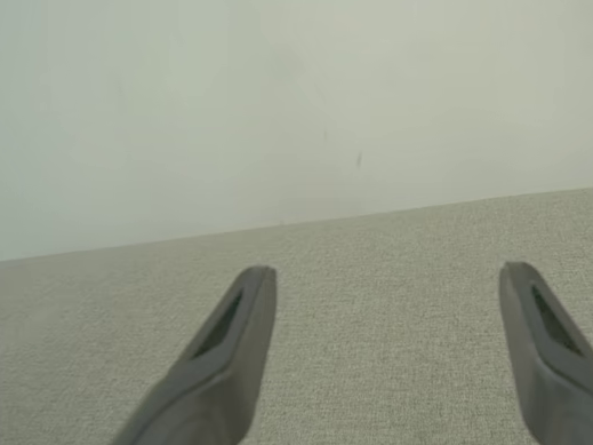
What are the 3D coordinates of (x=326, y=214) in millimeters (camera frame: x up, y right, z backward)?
(10, 38, -720)

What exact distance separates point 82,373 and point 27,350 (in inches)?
2.74

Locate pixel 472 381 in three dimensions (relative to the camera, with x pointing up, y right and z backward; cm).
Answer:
(-7.8, 8.5, -26.5)

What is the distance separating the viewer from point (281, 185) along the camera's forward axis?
72.0 centimetres

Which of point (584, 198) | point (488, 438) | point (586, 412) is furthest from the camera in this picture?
point (584, 198)

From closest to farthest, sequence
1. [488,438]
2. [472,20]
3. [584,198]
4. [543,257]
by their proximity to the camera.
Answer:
[488,438], [543,257], [584,198], [472,20]

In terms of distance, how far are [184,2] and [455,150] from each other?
34.5 centimetres

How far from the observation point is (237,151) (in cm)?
71.6

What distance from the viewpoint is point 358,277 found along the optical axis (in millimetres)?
388

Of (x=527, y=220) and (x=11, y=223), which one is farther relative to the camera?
(x=11, y=223)

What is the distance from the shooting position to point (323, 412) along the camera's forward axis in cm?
27.8

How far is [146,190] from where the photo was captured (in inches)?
30.51

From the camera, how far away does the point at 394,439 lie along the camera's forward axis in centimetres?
25.0

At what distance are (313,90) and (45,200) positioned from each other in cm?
40.8

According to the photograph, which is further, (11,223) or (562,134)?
(11,223)

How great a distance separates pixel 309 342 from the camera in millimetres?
333

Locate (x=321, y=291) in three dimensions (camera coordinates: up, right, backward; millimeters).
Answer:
(-46, 17, -383)

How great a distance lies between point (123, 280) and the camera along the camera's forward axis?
1.609 feet

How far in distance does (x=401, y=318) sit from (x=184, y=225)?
0.502 m

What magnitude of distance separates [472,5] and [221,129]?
0.328 meters

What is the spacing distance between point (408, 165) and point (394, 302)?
0.349 m

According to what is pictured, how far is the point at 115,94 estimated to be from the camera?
0.727m

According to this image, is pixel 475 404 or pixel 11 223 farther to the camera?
pixel 11 223
